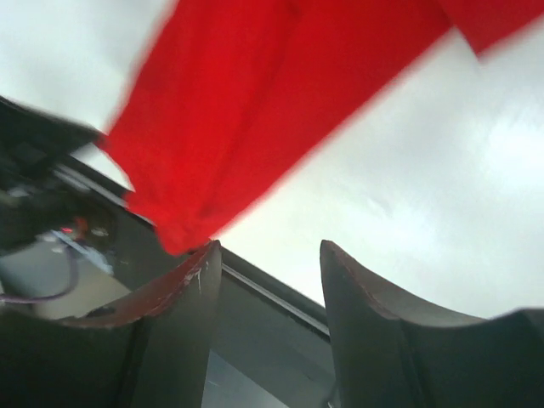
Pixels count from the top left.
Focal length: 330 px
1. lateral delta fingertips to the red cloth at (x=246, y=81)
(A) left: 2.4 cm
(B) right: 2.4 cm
(A)
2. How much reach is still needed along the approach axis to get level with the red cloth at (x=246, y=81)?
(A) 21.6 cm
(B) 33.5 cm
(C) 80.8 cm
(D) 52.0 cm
(A)
